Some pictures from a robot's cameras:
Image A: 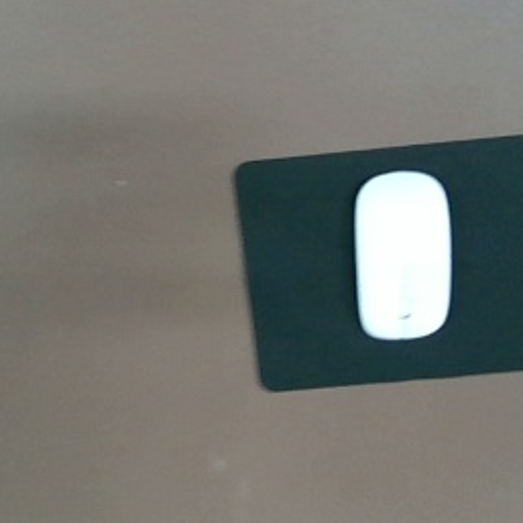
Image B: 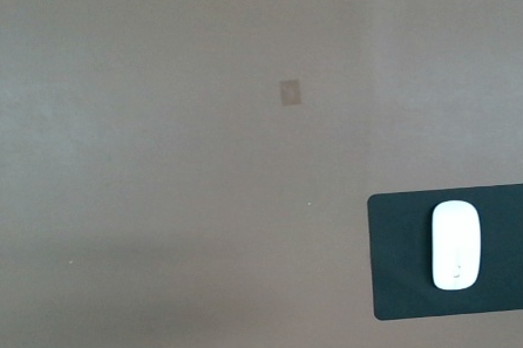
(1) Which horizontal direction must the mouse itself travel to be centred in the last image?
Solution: Left.
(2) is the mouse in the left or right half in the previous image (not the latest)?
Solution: Right.
